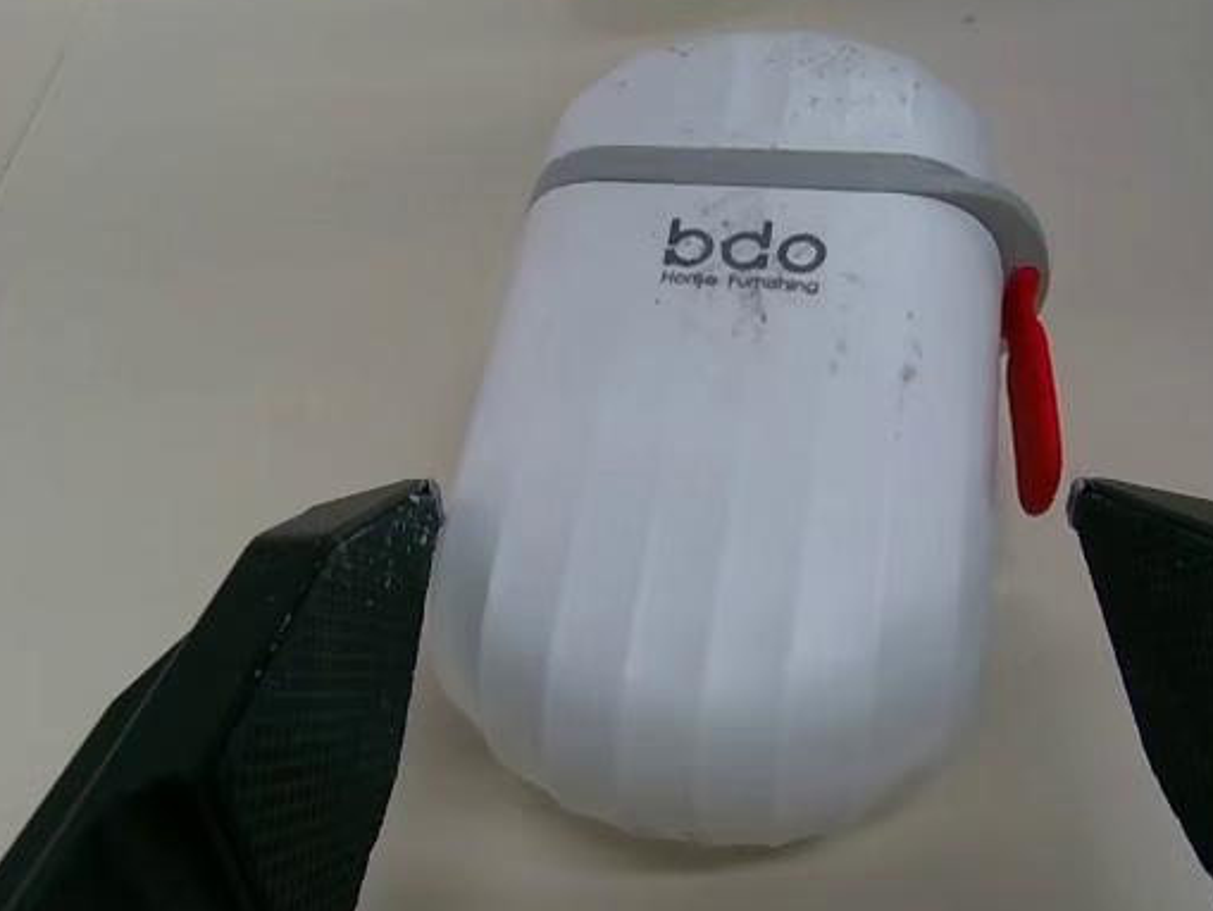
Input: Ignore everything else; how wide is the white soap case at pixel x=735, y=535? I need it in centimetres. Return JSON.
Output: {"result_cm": 6.0}
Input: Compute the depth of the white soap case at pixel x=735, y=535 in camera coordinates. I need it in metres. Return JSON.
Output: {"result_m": 0.092}
